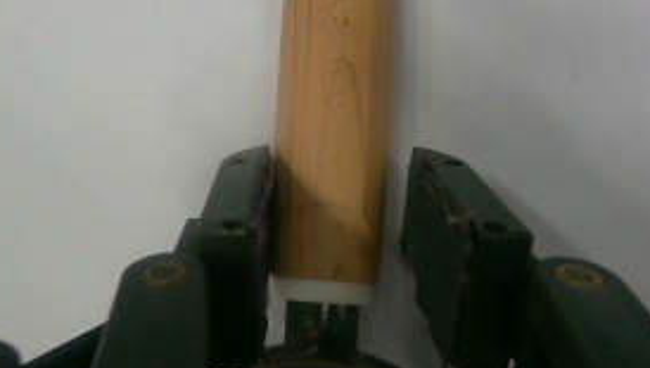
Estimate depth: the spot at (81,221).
122mm
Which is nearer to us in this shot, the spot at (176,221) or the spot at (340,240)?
the spot at (340,240)
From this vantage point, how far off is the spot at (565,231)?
112mm
